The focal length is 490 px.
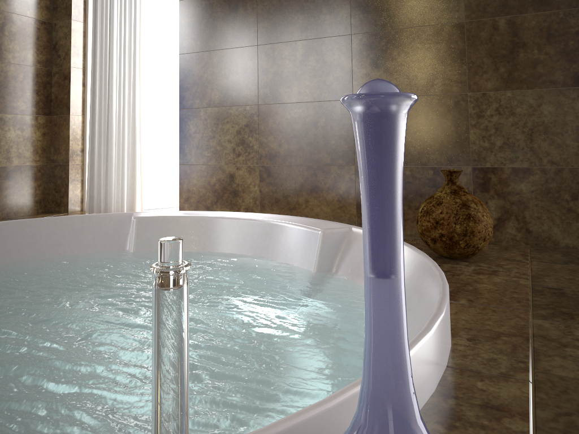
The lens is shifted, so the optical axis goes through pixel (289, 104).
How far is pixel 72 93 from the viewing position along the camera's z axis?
3.62m

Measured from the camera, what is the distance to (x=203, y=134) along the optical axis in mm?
3060

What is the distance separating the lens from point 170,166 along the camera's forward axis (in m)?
4.01

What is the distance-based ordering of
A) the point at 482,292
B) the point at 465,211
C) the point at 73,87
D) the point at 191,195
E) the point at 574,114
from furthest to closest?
the point at 73,87 > the point at 191,195 > the point at 574,114 > the point at 465,211 > the point at 482,292

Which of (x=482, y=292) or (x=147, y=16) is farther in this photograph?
(x=147, y=16)

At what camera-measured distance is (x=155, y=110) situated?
398 cm

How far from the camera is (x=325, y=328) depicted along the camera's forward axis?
1.08 meters

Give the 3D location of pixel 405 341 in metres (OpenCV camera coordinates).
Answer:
(0.08, 0.16, 0.32)

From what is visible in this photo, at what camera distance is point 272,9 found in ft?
9.50

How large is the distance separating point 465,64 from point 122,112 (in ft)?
7.21

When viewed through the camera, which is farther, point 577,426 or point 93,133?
point 93,133

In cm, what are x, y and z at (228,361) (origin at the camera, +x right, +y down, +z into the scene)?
(-11, 48, 92)

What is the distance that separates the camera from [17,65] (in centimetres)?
345

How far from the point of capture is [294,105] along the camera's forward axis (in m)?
2.80

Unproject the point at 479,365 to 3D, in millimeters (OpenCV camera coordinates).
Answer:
(311, 426, 798)

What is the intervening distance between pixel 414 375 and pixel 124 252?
148 cm

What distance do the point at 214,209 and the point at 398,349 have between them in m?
2.77

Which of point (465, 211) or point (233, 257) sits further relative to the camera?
point (233, 257)

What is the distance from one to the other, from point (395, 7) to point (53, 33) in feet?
8.58

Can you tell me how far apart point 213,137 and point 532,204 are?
1.79 meters

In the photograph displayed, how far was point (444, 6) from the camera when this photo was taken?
2.46 metres

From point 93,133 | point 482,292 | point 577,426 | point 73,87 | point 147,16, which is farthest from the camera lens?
point 147,16

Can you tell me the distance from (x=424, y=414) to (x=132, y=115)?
2.89 metres
